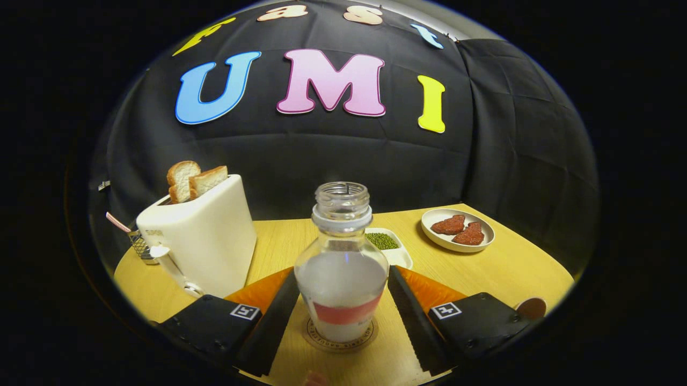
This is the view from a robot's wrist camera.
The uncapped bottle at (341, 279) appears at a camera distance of 9.6 cm.
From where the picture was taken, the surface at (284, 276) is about 12.3 cm away.
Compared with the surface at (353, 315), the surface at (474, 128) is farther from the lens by 62.3 cm.
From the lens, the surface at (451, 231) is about 37.5 cm away.
